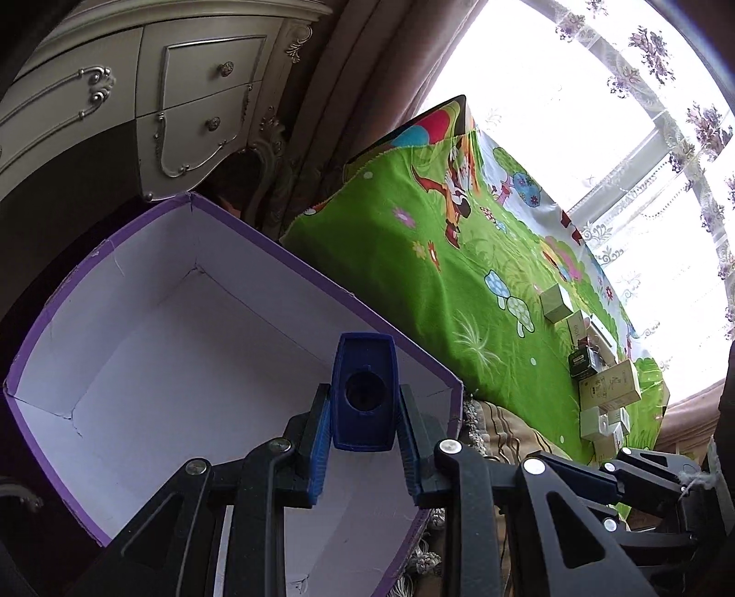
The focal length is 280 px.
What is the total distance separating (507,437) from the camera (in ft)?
0.649

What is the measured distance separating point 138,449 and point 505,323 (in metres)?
0.403

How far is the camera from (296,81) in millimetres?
437

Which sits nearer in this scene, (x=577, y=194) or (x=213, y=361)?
(x=213, y=361)

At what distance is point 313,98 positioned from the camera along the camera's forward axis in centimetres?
46.8

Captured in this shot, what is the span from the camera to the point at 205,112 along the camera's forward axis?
32.3 cm

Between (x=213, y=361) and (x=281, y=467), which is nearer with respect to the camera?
(x=281, y=467)

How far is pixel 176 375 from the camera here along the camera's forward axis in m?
0.227

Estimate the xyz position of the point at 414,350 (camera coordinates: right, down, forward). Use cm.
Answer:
(4.2, 2.6, 22.5)

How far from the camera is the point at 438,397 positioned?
9.28 inches

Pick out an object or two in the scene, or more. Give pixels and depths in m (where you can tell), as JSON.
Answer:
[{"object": "pale dresser", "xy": [184, 92]}, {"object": "bright green cloth", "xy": [414, 285], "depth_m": 0.240}, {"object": "open purple box", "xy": [221, 221], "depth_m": 0.214}, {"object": "striped cushion", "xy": [515, 436], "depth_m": 0.197}]

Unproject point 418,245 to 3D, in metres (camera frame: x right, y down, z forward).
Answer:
(0.051, -0.065, 0.247)

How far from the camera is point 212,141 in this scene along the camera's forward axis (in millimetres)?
395

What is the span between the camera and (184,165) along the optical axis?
373 millimetres

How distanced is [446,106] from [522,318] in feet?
1.054

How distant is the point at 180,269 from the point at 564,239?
796 millimetres

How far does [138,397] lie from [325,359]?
201mm

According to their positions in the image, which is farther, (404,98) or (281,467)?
(404,98)
